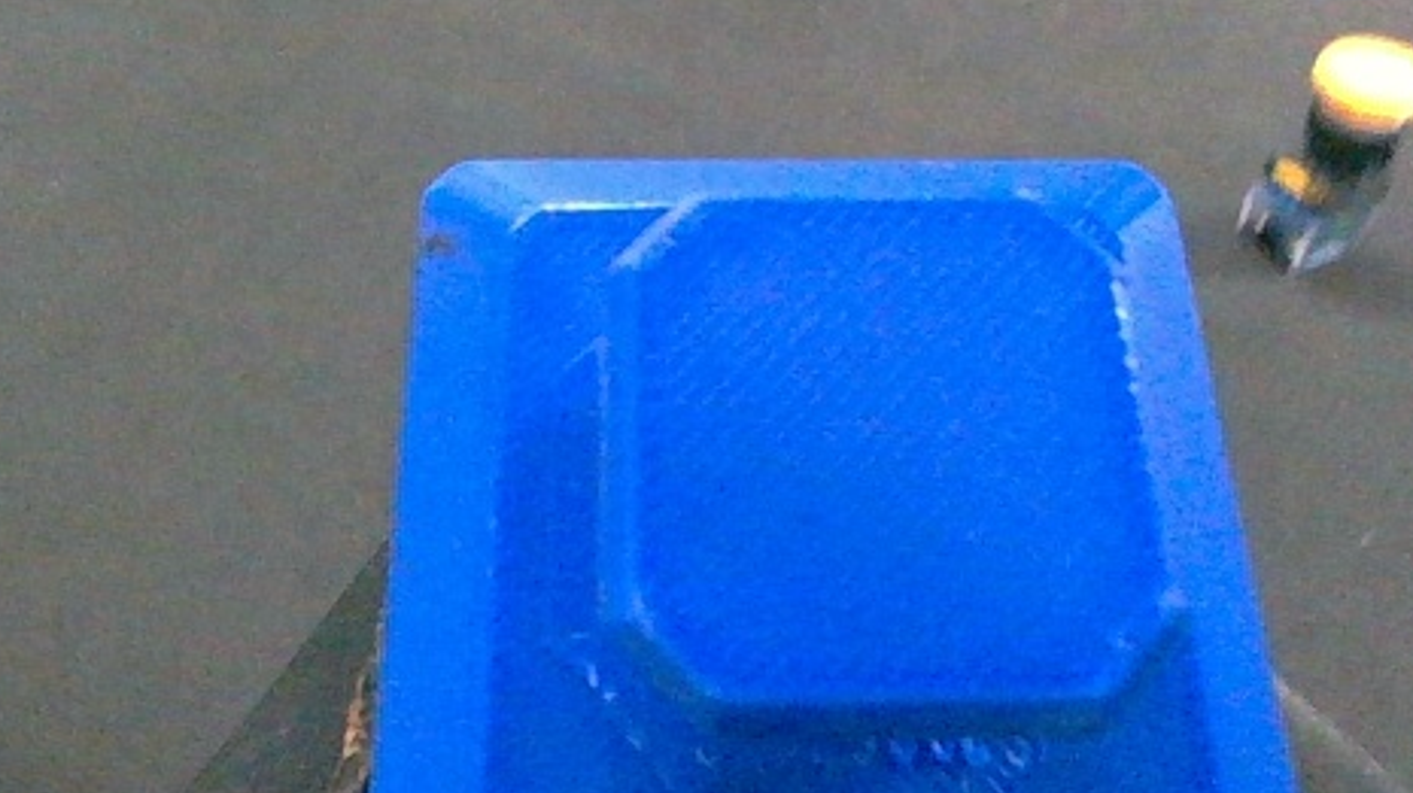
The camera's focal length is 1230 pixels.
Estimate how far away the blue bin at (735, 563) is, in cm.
6.3
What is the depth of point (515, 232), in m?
0.068
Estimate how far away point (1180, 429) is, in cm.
6.4
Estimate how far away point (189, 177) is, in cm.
47.8
